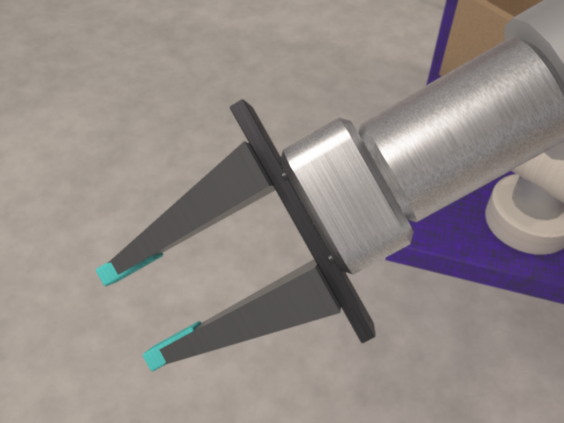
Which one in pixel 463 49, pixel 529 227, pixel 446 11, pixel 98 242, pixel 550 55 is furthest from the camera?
pixel 98 242

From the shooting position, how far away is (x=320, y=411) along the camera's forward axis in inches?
48.53

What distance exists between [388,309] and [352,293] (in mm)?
1196

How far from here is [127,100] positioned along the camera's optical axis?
184.2 cm

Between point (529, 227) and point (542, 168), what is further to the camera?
point (529, 227)

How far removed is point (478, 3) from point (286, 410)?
811 millimetres

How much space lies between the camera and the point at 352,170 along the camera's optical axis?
226 mm

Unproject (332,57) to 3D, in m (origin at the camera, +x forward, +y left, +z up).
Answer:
(2.025, -0.159, 0.482)

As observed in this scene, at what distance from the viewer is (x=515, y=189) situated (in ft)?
2.175

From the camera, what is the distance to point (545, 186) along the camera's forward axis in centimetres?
61.0

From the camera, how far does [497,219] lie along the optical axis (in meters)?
0.663

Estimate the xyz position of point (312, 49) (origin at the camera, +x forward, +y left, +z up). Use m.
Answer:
(2.050, -0.097, 0.513)

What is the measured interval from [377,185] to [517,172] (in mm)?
450

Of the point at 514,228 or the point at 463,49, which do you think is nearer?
the point at 514,228

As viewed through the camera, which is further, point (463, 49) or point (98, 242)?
point (98, 242)

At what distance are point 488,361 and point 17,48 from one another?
5.349 ft

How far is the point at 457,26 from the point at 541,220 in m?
0.291

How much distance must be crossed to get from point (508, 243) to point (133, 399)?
83.7 cm

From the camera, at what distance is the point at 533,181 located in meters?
0.618

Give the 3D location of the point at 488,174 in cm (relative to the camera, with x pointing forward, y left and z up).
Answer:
(22.2, -7.1, 1.3)

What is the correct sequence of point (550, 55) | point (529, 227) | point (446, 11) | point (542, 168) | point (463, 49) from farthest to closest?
1. point (446, 11)
2. point (463, 49)
3. point (529, 227)
4. point (542, 168)
5. point (550, 55)

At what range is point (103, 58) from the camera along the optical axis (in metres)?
1.976

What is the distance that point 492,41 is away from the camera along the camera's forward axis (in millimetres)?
772
